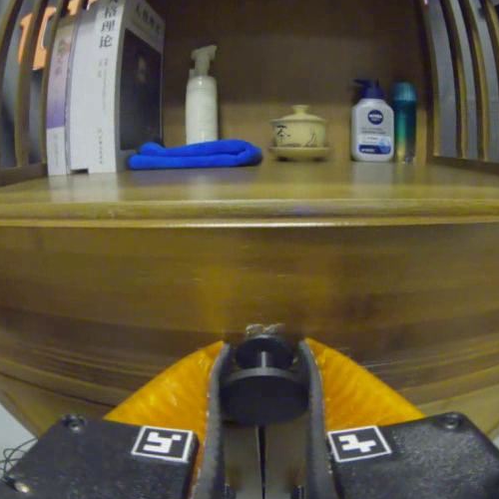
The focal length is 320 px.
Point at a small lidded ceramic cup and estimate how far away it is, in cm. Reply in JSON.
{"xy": [299, 131], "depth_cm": 38.3}
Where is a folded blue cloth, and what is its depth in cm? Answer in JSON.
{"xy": [195, 154], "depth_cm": 32.7}
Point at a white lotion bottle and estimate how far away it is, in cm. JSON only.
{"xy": [371, 127], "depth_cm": 42.4}
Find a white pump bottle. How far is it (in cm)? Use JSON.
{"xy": [201, 99], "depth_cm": 40.6}
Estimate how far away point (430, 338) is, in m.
0.142
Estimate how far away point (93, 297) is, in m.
0.137
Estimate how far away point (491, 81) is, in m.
0.285
